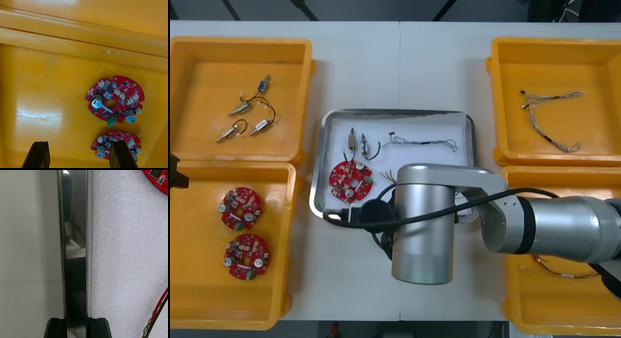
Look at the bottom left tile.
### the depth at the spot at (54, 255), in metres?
That's 0.123 metres.

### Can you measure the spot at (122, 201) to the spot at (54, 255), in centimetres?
Best guess: 6.2 centimetres.

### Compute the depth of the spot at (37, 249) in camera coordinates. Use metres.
The spot at (37, 249) sits about 0.120 metres away.

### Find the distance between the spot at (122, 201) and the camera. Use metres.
The spot at (122, 201) sits about 0.116 metres away.

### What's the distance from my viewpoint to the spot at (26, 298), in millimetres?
I'd say 134 millimetres.

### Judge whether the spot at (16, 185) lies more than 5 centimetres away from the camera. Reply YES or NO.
YES.

